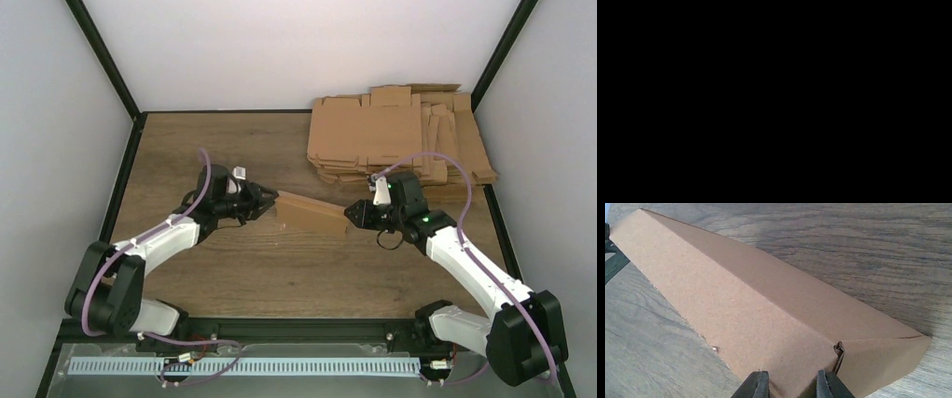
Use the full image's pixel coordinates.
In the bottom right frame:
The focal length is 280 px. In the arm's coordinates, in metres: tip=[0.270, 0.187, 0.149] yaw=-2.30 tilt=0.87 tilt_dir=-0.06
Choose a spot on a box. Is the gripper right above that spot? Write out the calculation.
Box: pixel (762, 303)
Going straight down, the gripper lands at: (792, 388)
Gap right in the picture ~ -0.019 m
Gap up in the picture ~ 0.032 m
Picture right, in the arm's axes = (cos(yaw), sin(yaw)) = (cos(-2.30), sin(-2.30)) = (-0.666, -0.746)
Picture up, in the arm's axes = (-sin(yaw), cos(yaw)) = (0.746, -0.666)
Move = gap right * picture right + gap up * picture up = -0.019 * (-0.666, -0.746) + 0.032 * (0.746, -0.666) = (0.037, -0.007) m
Target = tip + move = (0.270, 0.187) + (0.037, -0.007) = (0.307, 0.180) m
Length of the move = sqrt(0.037**2 + (-0.007)**2) = 0.038 m
Lined up (within 0.02 m)? 0.038 >= 0.02, so no
